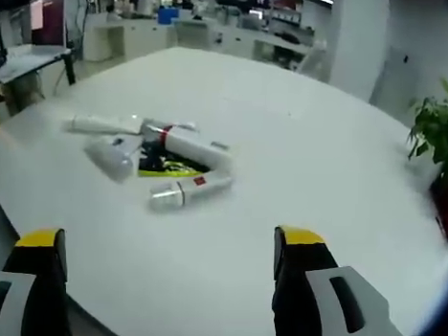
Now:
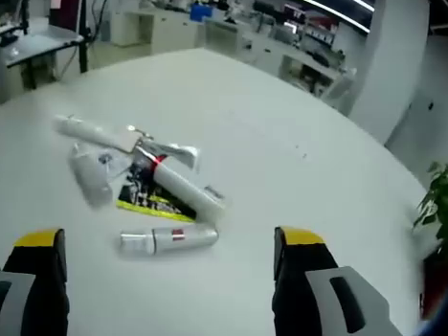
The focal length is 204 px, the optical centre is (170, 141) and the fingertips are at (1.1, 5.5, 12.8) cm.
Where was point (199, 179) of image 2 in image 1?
[204, 138]
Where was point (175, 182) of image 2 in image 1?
[184, 145]
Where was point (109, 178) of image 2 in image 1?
[127, 154]
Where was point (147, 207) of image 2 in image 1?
[166, 170]
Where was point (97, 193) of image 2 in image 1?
[118, 169]
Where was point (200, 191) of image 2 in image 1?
[208, 147]
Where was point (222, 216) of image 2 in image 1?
[233, 163]
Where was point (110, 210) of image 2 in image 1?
[133, 179]
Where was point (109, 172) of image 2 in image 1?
[125, 150]
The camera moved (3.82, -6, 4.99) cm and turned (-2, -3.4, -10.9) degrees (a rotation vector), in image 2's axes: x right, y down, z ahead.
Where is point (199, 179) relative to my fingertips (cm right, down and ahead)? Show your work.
Match in image 1: (204, 138)
Lens distortion: small
With the camera's turn undone = (204, 138) rotated by (2, 3.4, 10.9) degrees = (217, 139)
Disparity in y = 139 - 179 = -40 px
Pixels from centre = 139 - 141 = -2 px
Depth = (focal length × move down - pixels from centre × move ahead) / disparity = (204 × (-6) - (-2) × 4.99) / (-40) = (-1224 - (-9.98)) / (-40) = -1214.02 / (-40) = 30.4 cm
Right of the camera ≈ 4.5 cm
Down from the camera ≈ 5.7 cm
Offset = (right, down, depth) - fingertips = (4.5, 5.7, 30.4) - (1.1, 5.5, 12.8) = (3.4, 0.2, 17.6) cm
If I closed now, would that point be between the fingertips? no
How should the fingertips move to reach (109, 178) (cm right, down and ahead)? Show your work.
Match in image 1: (127, 154)
Lens distortion: small
With the camera's turn undone = (127, 154) rotated by (2, 3.4, 10.9) degrees = (138, 140)
Disparity in y = 140 - 178 = -38 px
Pixels from centre = 140 - 141 = -1 px
Depth = (focal length × move down - pixels from centre × move ahead) / disparity = (204 × (-6) - (-1) × 4.99) / (-38) = (-1224 - (-4.99)) / (-38) = -1219.01 / (-38) = 32.1 cm
Right of the camera ≈ -9.9 cm
Down from the camera ≈ 6.0 cm
Offset = (right, down, depth) - fingertips = (-9.9, 6.0, 32.1) - (1.1, 5.5, 12.8) = (-11.0, 0.5, 19.3) cm
If I closed now, would that point be between the fingertips? no
